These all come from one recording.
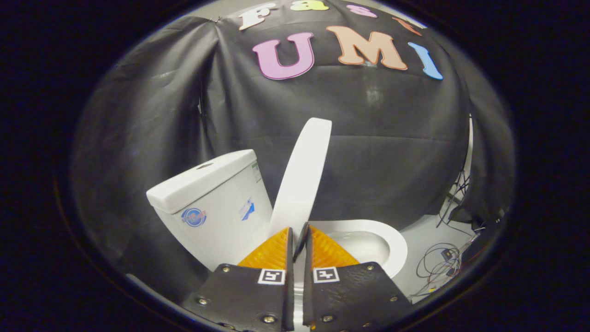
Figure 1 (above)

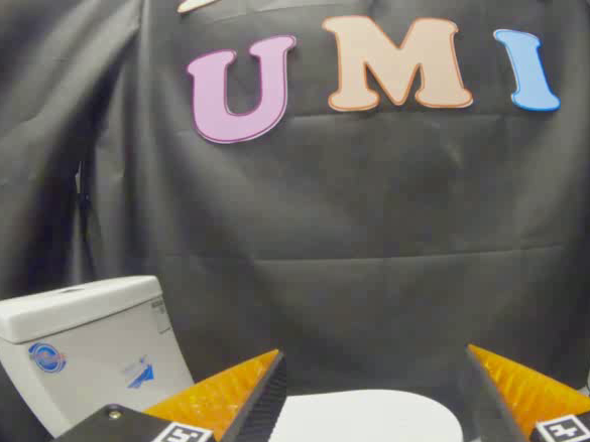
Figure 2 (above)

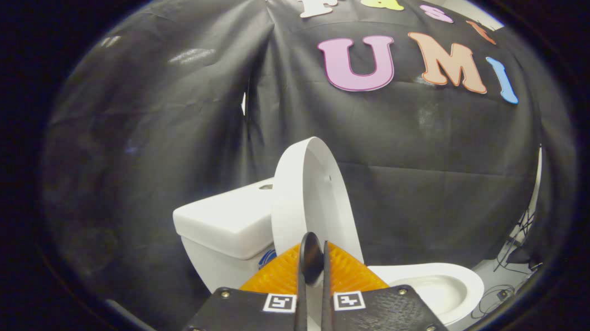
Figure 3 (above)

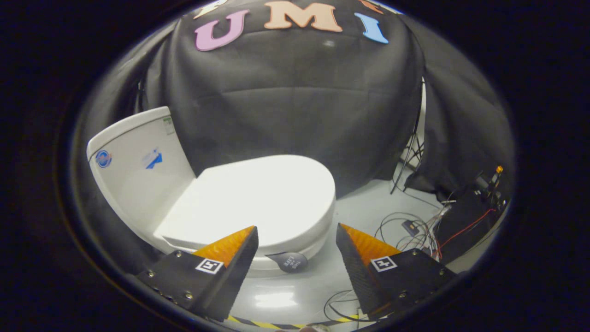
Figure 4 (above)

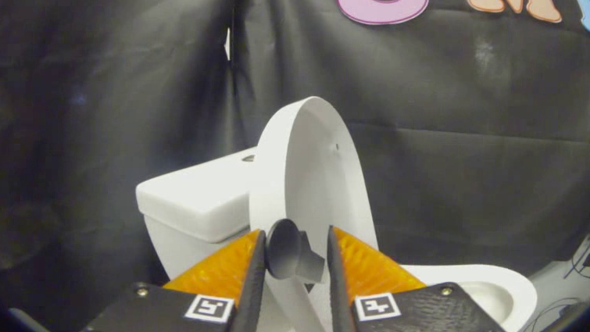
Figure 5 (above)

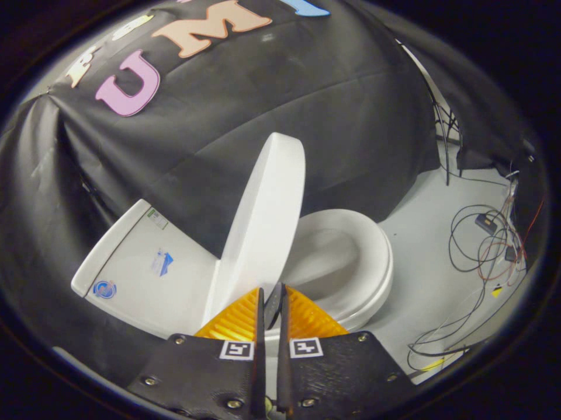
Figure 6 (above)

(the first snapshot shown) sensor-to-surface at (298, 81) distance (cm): 61
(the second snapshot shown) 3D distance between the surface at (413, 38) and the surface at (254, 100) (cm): 47
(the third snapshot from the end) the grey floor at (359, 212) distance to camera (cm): 81
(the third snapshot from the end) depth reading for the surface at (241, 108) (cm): 61
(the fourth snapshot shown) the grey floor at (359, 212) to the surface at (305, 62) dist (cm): 95
